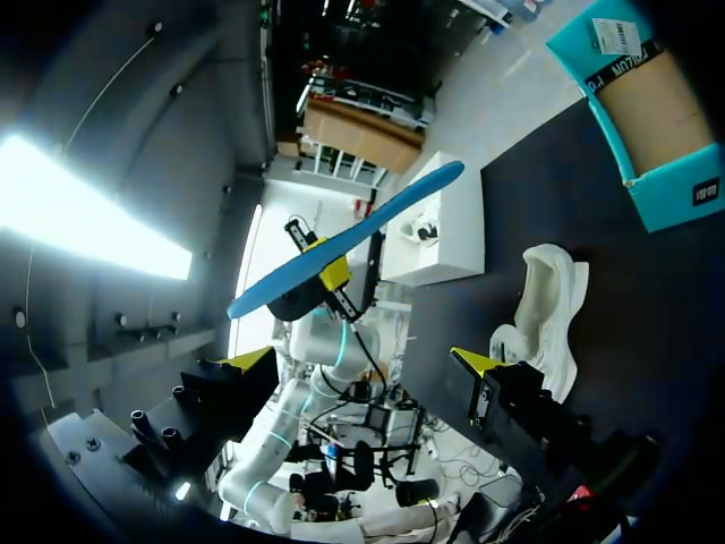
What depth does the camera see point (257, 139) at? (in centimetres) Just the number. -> 388.1
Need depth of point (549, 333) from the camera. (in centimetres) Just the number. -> 23.6
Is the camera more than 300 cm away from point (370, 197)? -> yep
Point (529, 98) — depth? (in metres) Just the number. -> 1.096
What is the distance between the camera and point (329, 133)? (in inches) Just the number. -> 126.4
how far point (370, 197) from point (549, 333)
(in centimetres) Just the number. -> 512.5
